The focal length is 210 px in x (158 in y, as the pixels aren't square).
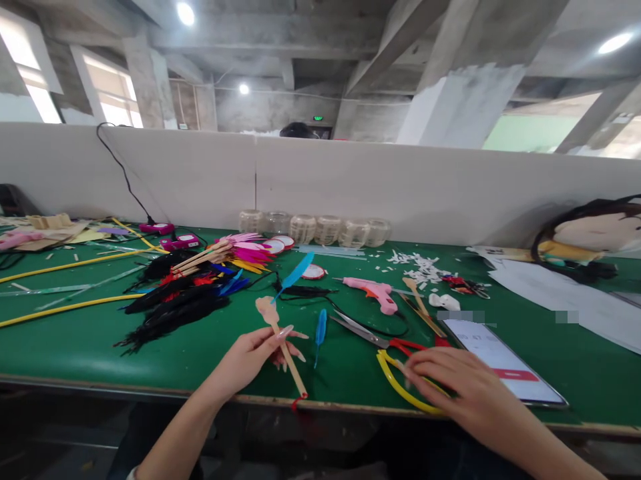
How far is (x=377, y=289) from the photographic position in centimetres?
48.6

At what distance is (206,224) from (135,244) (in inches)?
9.47

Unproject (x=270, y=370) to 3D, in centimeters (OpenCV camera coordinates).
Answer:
(-6.6, 22.4, 26.3)

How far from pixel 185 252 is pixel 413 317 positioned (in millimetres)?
551

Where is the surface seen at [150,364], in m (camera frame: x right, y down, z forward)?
(-0.235, 0.231, 0.252)

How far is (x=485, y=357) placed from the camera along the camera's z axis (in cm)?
37.5

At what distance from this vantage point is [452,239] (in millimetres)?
902

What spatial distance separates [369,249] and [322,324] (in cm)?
42.5

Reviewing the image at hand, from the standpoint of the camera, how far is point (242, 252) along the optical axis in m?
0.497

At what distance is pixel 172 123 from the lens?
3.650 meters

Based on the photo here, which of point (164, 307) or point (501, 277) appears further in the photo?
point (501, 277)

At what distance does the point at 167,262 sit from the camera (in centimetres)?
44.5

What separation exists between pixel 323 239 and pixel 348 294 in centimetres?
27.5

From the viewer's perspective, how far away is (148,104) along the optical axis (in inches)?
114.95

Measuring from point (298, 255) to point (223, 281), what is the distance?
0.235 metres

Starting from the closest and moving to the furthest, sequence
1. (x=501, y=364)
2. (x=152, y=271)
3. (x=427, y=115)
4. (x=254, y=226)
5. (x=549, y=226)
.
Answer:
(x=501, y=364) < (x=152, y=271) < (x=254, y=226) < (x=549, y=226) < (x=427, y=115)

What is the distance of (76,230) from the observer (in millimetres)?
550

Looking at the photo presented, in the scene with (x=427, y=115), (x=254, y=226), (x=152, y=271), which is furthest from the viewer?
(x=427, y=115)

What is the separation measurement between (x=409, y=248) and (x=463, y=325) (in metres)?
0.403

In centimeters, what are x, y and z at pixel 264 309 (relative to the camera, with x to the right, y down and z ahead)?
(-8.4, 13.6, 29.9)

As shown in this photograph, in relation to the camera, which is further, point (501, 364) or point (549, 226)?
point (549, 226)

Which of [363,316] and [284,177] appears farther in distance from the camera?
[284,177]

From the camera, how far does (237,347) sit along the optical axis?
0.815 ft
